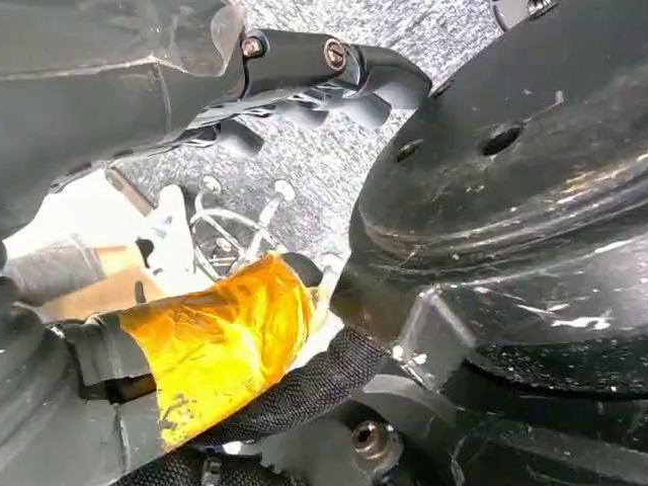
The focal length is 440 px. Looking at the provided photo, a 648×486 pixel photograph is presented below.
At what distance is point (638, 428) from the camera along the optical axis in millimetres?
96

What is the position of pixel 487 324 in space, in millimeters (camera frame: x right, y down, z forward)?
(37, 19, 99)

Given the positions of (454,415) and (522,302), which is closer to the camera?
(522,302)

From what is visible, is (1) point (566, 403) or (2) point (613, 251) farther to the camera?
(1) point (566, 403)

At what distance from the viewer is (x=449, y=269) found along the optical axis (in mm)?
99

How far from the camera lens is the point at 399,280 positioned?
111mm

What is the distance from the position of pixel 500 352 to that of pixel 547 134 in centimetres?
5.7

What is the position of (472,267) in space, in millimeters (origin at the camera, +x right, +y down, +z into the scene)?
(32, 5, 95)

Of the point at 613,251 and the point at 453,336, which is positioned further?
the point at 453,336

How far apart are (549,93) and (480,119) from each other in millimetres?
20

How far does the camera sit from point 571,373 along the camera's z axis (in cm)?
10.6

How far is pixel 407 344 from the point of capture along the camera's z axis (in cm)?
10.1

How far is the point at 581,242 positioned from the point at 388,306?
4.6cm

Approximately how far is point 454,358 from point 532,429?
0.103 ft

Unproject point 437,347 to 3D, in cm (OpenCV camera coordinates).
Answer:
(2.7, 2.5, 10.3)

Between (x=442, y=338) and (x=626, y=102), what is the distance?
2.43 inches

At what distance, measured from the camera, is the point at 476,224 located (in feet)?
0.314

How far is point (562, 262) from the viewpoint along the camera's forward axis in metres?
0.080

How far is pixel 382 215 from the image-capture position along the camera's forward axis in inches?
5.20

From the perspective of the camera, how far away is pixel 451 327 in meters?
0.104

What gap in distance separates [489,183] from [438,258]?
0.021 meters
